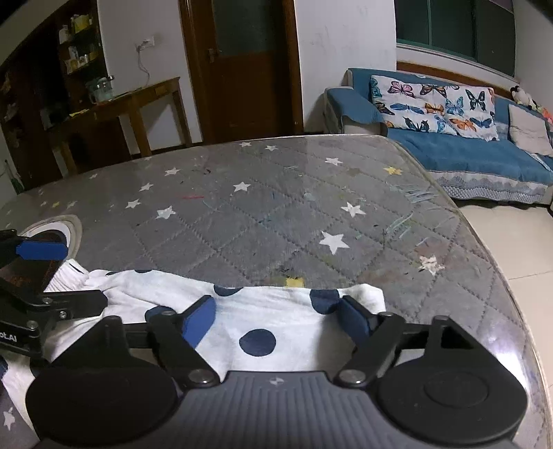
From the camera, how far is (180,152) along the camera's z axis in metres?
0.436

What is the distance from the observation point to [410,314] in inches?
6.00

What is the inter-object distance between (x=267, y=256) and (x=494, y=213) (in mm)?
1763

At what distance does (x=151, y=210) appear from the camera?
0.940 feet

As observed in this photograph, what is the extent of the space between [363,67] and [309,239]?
199.7cm

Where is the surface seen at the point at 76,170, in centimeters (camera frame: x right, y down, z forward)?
(-149.3, -51.4, 142.0)

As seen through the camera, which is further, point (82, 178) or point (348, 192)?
point (82, 178)

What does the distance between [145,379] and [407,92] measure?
79.16 inches

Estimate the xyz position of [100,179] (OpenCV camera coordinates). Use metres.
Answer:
(-0.347, -0.117, 0.407)

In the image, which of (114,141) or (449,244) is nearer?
(449,244)

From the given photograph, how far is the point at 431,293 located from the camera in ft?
0.531

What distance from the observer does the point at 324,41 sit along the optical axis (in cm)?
146.5

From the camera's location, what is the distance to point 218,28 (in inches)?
62.32

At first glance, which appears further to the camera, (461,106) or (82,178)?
(461,106)

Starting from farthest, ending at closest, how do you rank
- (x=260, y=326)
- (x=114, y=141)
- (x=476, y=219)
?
(x=114, y=141) → (x=476, y=219) → (x=260, y=326)

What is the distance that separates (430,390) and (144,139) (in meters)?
1.655

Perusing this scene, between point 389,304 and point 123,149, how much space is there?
2.673 m

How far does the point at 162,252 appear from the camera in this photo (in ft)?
0.739

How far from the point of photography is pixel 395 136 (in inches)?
49.12

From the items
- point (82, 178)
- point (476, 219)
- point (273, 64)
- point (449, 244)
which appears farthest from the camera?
point (273, 64)

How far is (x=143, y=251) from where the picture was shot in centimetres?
22.8

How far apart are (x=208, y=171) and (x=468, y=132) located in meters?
1.930

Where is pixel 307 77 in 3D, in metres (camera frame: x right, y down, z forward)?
(0.235, -1.249, 1.681)
